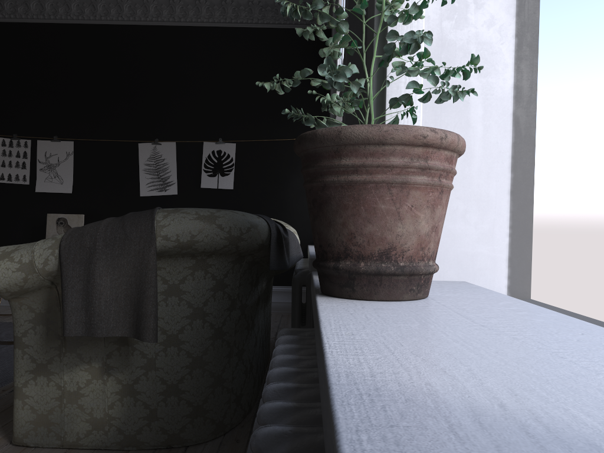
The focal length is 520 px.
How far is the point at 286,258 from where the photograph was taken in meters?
2.74

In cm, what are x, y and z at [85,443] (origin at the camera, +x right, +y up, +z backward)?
(-100, -96, -242)

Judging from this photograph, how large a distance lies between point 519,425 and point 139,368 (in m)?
2.28

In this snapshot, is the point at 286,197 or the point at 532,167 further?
the point at 286,197

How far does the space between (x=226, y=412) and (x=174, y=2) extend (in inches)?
214

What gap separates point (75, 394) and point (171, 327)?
53 centimetres

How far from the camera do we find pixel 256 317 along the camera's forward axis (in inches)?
119

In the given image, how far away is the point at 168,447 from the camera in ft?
8.08

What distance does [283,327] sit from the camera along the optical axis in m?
5.55

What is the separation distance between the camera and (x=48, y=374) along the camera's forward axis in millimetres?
2419

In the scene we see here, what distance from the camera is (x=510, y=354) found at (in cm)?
62

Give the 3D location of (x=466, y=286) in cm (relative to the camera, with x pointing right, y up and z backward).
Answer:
(43, -13, -137)

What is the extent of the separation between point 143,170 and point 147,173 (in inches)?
2.3

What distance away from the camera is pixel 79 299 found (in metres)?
2.17

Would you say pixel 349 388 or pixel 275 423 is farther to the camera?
pixel 275 423

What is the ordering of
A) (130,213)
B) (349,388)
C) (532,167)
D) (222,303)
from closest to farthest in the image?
(349,388), (532,167), (130,213), (222,303)

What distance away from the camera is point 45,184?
650 centimetres

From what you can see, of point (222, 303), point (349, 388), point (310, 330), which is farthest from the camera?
point (222, 303)

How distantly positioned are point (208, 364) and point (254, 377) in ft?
1.92

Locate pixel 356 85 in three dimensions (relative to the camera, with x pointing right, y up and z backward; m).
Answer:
(0.11, 0.31, -1.07)

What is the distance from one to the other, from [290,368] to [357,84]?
58 centimetres

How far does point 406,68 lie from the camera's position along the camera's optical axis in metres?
1.19

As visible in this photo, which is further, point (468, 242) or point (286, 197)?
point (286, 197)
